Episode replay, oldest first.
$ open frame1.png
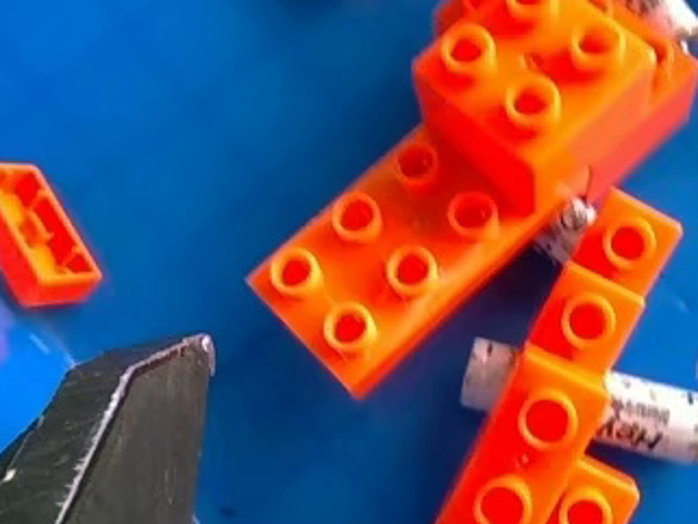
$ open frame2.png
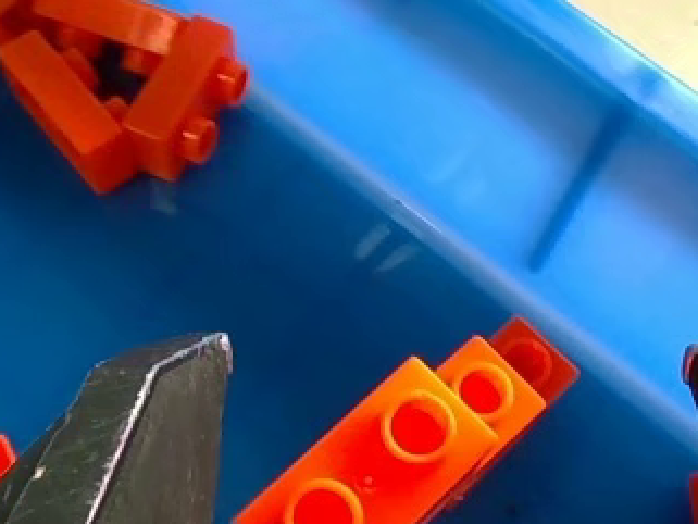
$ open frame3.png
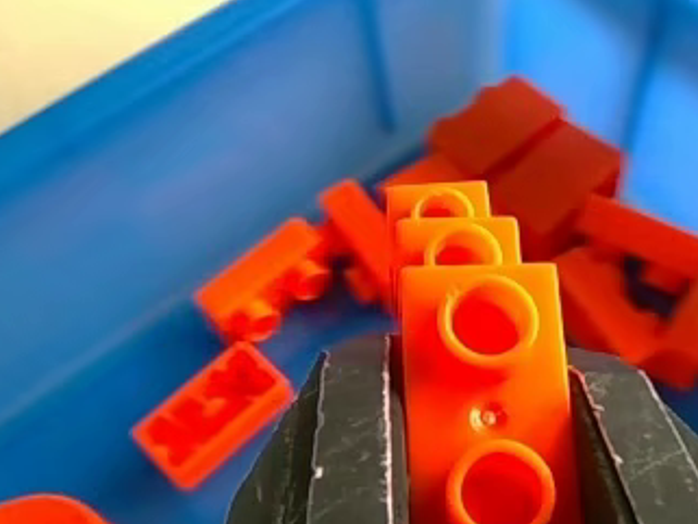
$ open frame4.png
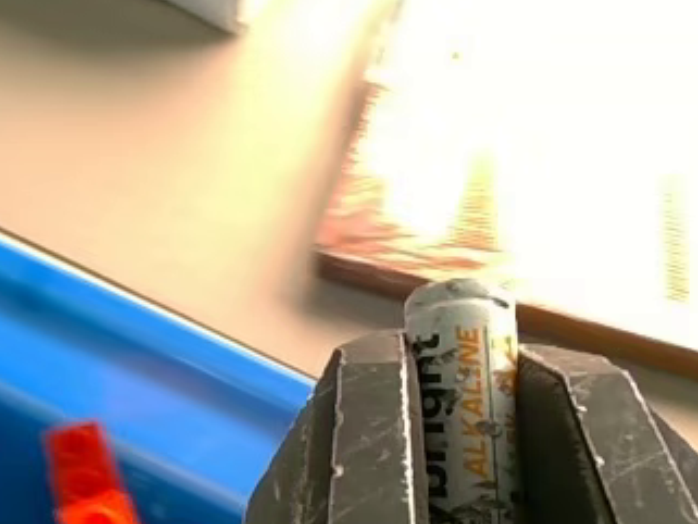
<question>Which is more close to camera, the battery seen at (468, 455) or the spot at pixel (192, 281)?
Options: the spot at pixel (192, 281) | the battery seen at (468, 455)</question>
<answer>the battery seen at (468, 455)</answer>
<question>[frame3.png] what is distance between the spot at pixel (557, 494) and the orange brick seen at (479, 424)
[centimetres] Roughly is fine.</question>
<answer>1 centimetre</answer>
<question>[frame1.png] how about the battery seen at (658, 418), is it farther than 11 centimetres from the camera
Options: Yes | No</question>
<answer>Yes</answer>
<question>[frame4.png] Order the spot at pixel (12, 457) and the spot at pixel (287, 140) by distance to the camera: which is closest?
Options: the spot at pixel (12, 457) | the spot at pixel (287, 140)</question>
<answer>the spot at pixel (12, 457)</answer>
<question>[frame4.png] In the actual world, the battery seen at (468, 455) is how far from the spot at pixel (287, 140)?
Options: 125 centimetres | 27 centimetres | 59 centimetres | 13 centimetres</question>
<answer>27 centimetres</answer>
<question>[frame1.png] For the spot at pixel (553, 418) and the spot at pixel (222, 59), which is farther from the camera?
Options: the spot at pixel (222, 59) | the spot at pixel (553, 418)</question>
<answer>the spot at pixel (222, 59)</answer>
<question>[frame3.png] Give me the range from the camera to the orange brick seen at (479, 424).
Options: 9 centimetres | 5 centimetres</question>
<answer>9 centimetres</answer>
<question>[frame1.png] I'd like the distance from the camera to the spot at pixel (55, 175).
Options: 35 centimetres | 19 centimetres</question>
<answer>19 centimetres</answer>
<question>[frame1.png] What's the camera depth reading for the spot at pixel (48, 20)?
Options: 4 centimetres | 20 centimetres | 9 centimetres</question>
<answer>20 centimetres</answer>
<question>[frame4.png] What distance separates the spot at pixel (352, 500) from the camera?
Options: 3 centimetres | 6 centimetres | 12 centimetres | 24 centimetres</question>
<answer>6 centimetres</answer>
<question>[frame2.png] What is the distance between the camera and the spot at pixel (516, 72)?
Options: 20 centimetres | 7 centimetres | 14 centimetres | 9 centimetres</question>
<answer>14 centimetres</answer>
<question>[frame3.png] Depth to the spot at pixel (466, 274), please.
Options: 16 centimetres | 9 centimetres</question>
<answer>9 centimetres</answer>
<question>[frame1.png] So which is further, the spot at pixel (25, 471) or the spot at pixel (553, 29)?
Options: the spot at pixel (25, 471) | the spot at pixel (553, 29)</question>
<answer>the spot at pixel (553, 29)</answer>
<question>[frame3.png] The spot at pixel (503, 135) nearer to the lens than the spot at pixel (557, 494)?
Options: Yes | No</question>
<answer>No</answer>
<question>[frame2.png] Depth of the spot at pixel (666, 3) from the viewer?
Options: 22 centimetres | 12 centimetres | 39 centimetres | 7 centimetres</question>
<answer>22 centimetres</answer>
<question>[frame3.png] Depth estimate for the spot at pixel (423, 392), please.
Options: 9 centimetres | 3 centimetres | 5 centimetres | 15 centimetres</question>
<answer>9 centimetres</answer>
